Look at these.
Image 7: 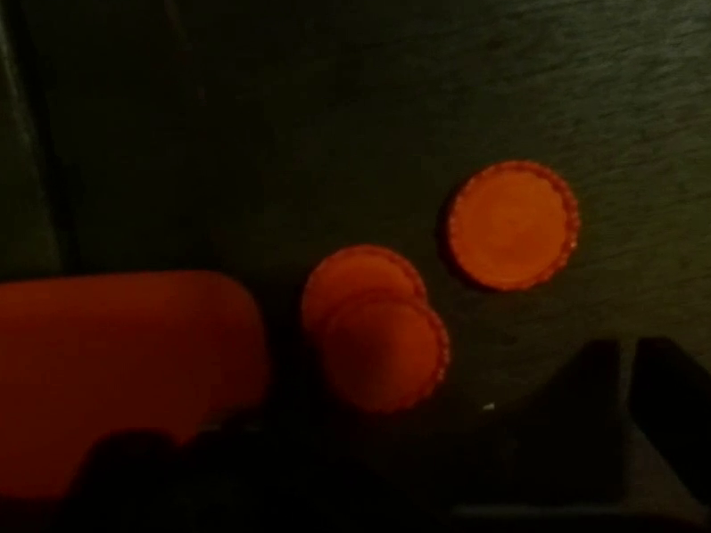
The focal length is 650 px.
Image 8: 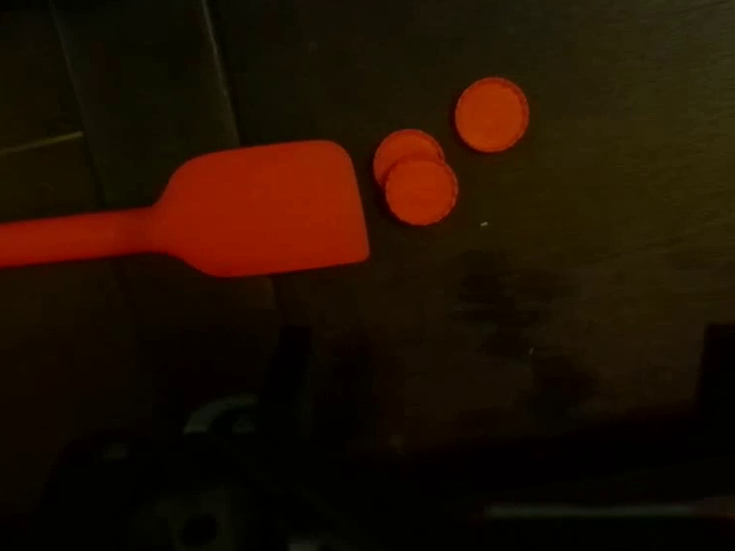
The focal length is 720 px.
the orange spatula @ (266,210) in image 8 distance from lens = 316 mm
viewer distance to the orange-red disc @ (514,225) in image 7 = 157 mm
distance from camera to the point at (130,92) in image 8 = 312 mm
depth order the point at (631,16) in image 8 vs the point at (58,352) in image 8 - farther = the point at (58,352) in image 8
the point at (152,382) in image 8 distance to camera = 354 mm
